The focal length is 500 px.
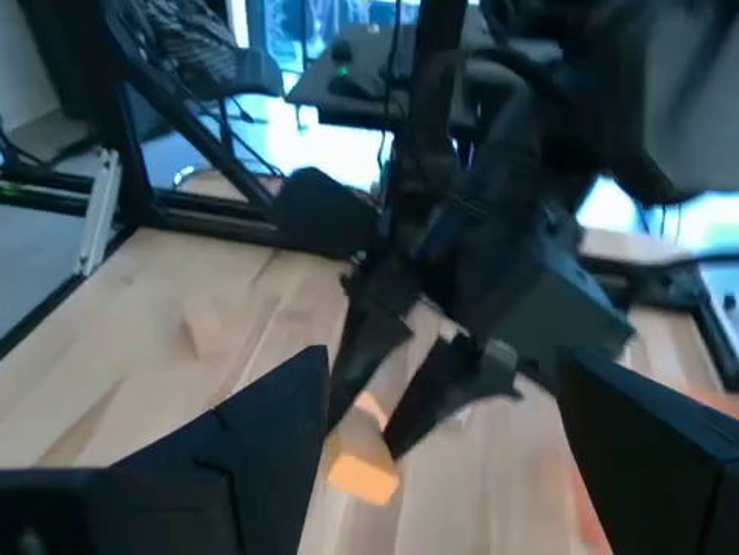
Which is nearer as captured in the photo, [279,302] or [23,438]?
[23,438]

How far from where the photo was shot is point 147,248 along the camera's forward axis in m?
0.662

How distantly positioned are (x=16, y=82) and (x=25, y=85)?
58mm

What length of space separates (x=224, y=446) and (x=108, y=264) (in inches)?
25.33

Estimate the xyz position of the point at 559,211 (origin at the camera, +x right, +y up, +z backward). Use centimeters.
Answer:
(8.4, 2.9, -21.5)

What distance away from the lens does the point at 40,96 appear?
2.966m

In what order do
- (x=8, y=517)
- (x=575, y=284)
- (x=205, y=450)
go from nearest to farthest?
(x=8, y=517)
(x=205, y=450)
(x=575, y=284)

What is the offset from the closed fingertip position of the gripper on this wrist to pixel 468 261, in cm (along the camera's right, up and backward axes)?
(2.4, 2.5, -9.7)

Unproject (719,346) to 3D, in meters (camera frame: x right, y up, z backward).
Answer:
(0.401, -0.078, -0.542)

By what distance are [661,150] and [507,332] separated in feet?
0.297

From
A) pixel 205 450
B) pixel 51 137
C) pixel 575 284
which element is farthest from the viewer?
pixel 51 137

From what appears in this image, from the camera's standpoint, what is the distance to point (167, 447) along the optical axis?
6.5 centimetres

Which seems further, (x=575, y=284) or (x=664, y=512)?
(x=575, y=284)

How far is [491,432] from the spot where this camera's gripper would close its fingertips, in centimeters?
39.3

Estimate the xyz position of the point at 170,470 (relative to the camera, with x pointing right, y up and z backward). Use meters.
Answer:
(-0.023, -0.022, -0.059)

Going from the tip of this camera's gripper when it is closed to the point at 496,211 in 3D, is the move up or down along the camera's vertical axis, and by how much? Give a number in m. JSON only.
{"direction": "up", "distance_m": 0.046}

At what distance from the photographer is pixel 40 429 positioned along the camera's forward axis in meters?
0.448

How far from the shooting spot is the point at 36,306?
0.568 m

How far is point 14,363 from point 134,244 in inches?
8.37

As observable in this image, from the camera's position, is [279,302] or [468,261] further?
[279,302]

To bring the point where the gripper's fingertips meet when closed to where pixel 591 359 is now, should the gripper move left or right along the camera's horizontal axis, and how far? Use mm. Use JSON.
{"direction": "right", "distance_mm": 26}

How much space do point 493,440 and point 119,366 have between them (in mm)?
371

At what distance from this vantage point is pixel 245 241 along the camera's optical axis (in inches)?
26.90

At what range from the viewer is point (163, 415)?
465 millimetres

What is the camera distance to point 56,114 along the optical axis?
3.020 metres

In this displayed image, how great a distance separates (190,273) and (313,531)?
358mm

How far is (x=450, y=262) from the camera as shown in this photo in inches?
8.17
